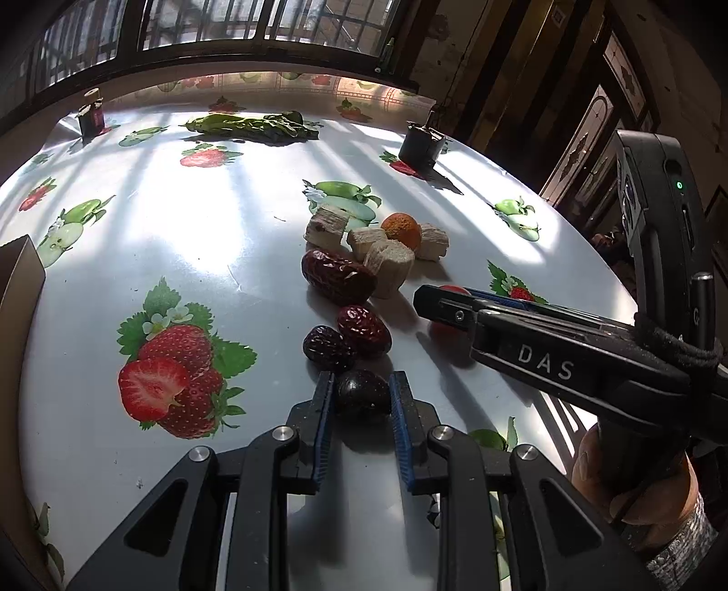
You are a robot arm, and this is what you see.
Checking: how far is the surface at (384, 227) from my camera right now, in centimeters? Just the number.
19.8
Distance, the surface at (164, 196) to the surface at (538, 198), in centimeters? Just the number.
48.2
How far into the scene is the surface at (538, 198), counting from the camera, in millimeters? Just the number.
349
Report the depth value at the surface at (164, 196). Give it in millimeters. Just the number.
185
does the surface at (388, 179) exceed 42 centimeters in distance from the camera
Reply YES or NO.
NO
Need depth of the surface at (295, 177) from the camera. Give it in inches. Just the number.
9.9
